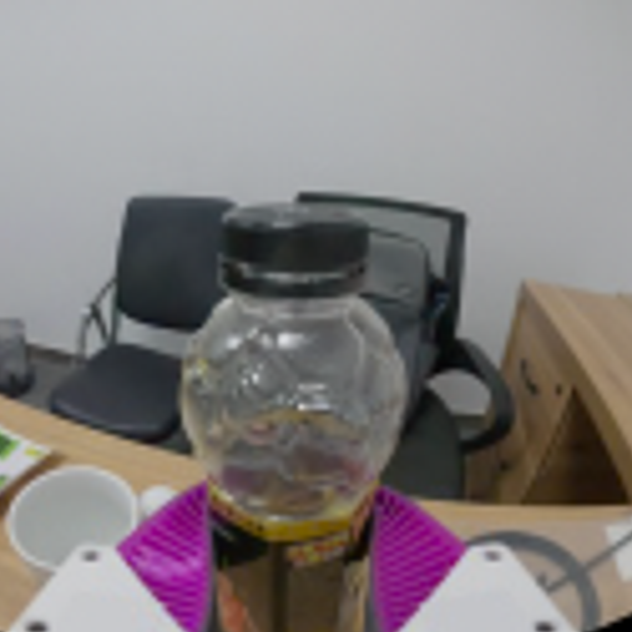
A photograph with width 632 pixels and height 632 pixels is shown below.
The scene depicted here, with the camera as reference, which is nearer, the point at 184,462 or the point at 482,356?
the point at 184,462

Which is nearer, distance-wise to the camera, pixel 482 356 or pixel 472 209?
pixel 482 356

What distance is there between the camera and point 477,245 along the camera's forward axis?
4.390ft

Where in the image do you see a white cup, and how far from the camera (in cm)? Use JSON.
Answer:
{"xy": [73, 518], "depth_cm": 24.9}

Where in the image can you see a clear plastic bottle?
(290,386)

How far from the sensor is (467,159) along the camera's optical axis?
4.086 ft

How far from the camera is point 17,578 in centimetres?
23.2

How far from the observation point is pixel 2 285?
1701mm

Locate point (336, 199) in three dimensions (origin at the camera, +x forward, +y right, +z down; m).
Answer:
(1.062, 0.051, -0.286)

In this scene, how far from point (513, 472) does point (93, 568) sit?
97.4 centimetres

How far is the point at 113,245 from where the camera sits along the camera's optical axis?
1.540 m

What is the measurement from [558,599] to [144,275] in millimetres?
1274

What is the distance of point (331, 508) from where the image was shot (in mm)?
94

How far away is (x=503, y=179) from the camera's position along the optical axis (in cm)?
124.9

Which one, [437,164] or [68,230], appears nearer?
[437,164]

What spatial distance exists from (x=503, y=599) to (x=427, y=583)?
0.060 feet

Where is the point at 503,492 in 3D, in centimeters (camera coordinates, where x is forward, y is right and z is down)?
(89.2, 43.3, 40.4)

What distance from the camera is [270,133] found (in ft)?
4.307

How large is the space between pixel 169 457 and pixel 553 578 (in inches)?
14.59
